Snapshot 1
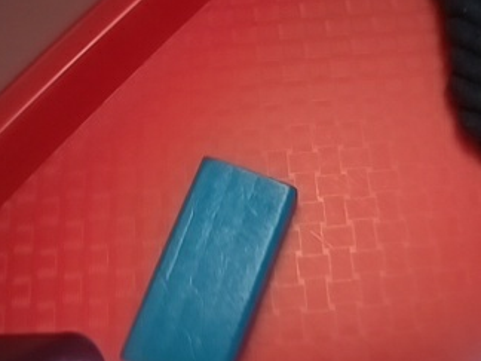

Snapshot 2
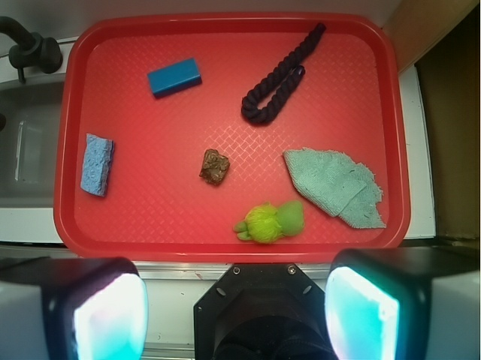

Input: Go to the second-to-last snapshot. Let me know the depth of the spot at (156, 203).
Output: Approximately 16.1 cm.
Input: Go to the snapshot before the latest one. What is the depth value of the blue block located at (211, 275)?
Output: Roughly 13.9 cm from the viewpoint.
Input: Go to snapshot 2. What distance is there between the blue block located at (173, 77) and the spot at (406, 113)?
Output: approx 29.5 cm
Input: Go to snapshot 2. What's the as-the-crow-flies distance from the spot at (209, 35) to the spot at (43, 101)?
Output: The distance is about 24.0 cm.
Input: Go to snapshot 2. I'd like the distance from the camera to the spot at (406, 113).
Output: It's roughly 30.1 cm from the lens.
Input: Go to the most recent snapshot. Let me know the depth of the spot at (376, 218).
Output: It's roughly 28.0 cm from the lens.
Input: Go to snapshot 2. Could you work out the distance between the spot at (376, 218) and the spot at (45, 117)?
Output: The distance is about 43.6 cm.
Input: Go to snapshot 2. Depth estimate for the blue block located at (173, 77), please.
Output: Around 29.7 cm.
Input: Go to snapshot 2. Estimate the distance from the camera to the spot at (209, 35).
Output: The depth is 31.3 cm.
